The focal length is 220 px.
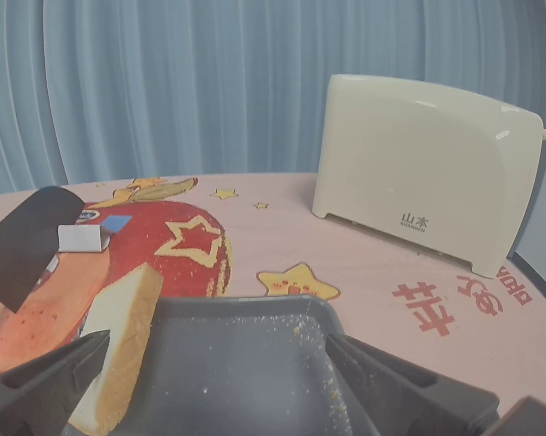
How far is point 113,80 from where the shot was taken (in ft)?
2.146

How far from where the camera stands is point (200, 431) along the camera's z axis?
0.071 meters

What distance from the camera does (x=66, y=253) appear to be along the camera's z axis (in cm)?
16.7

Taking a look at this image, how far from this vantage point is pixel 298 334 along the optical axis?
0.127 metres

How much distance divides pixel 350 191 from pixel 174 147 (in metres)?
0.787

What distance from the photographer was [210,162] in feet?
2.837

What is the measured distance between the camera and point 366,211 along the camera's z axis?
241 millimetres

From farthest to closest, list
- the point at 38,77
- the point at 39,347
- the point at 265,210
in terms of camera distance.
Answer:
1. the point at 38,77
2. the point at 265,210
3. the point at 39,347

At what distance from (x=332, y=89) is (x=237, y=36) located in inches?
27.54

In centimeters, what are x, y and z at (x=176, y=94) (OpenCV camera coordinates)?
(-34.1, -47.4, 72.4)

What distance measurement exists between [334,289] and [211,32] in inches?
35.07

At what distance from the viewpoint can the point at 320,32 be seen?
70.5 cm

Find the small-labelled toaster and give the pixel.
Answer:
[428,170]

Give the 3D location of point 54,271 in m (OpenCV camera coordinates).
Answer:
(-0.201, 0.051, 0.142)

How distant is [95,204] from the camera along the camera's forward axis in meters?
0.274

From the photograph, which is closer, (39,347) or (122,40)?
(39,347)

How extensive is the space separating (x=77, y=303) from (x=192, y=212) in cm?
17.0
